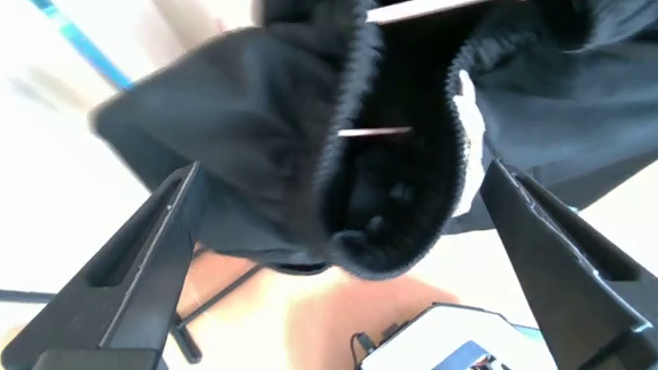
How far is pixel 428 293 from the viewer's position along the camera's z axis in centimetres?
115.6

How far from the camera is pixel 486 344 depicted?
0.883 m

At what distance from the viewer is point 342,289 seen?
1195mm

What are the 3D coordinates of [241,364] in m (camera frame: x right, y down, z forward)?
(-0.271, 0.556, 1.138)

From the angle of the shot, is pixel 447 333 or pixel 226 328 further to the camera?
pixel 226 328

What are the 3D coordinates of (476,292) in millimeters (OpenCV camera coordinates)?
(446, 328, 1142)

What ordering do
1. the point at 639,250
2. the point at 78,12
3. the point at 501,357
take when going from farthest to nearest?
the point at 639,250 → the point at 501,357 → the point at 78,12

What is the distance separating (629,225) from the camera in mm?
1170

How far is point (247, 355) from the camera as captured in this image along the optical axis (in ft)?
3.764

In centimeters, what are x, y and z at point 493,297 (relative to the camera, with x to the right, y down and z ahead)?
(49.2, 33.8, 112.9)

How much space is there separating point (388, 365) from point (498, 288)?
0.471 m

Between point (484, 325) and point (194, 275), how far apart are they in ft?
2.963

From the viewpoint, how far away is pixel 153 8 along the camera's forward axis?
2.310ft

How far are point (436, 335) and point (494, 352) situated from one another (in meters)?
0.135

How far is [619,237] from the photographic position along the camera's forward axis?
3.796 ft

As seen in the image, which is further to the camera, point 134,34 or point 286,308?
point 286,308

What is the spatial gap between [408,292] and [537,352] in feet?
1.272

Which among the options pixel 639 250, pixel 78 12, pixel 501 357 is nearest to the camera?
pixel 78 12

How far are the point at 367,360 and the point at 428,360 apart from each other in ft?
0.464

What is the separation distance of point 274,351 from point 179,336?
1.037 ft

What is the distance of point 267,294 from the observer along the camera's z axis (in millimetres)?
1214

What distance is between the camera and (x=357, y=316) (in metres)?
1.154
